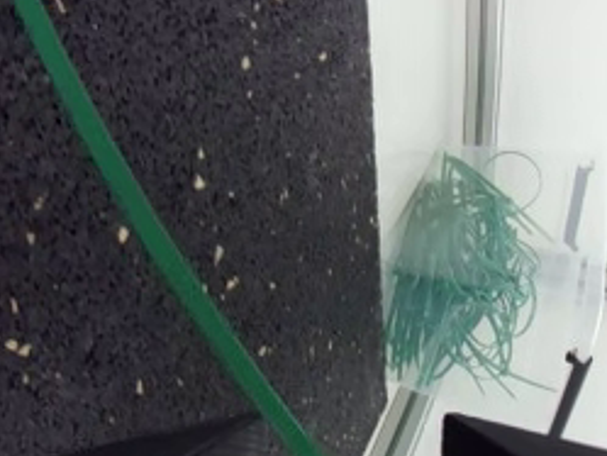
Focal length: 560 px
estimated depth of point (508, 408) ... 44.5 centimetres
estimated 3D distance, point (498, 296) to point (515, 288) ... 1.6 centimetres
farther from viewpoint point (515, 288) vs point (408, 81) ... point (408, 81)
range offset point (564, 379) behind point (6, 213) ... 25.2 centimetres
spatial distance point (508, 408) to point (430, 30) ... 35.0 centimetres
